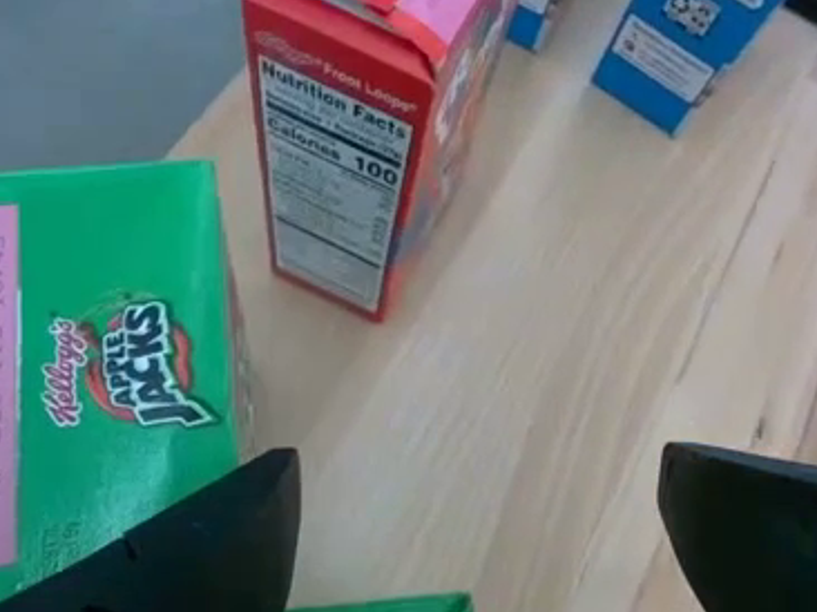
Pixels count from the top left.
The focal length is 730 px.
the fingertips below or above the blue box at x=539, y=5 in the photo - Below.
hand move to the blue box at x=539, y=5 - Right: 4 centimeters / up: 9 centimeters / forward: 20 centimeters.
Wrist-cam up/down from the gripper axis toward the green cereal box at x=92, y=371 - Up.
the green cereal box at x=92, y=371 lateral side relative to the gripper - Left.
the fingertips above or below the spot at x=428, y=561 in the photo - Above.
